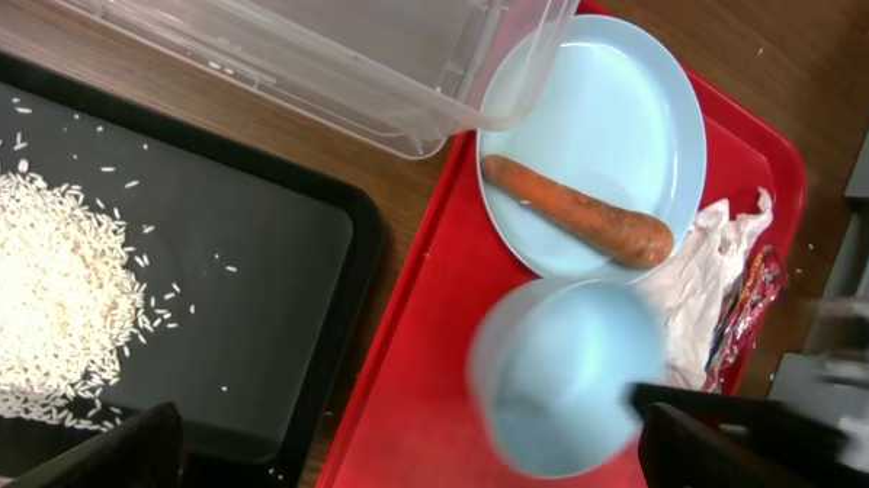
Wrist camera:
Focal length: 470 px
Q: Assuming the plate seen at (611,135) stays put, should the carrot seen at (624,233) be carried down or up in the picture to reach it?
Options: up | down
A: up
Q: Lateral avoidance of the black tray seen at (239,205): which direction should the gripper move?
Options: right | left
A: right
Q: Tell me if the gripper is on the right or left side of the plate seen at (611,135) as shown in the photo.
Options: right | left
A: left
